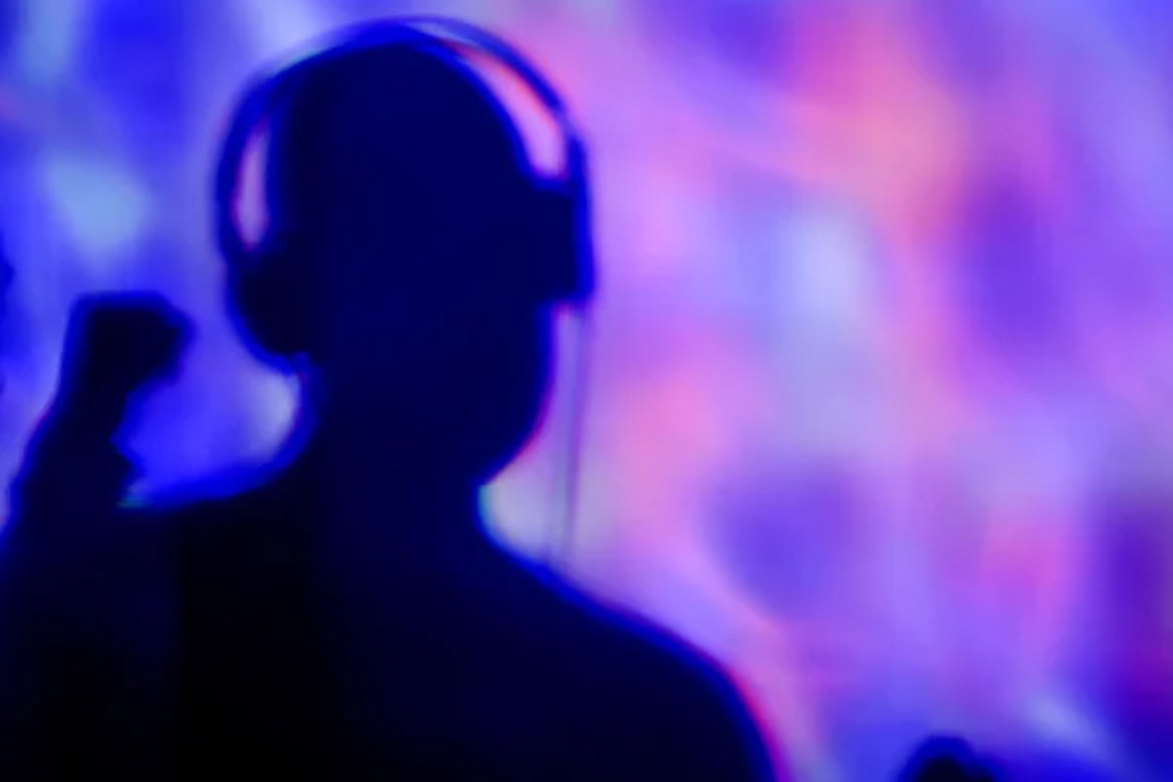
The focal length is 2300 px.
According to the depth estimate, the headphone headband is 1180 millimeters from the camera.
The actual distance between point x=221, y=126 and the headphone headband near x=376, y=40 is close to 91 millimeters.
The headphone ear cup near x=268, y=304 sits 1187 millimeters from the camera.
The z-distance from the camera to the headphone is 1168 millimeters.
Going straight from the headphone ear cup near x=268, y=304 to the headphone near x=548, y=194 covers 156 millimeters.
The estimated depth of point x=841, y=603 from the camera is 1146 millimeters.
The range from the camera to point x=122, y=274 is 1201 millimeters.
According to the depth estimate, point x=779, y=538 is 1152 millimeters from the camera.
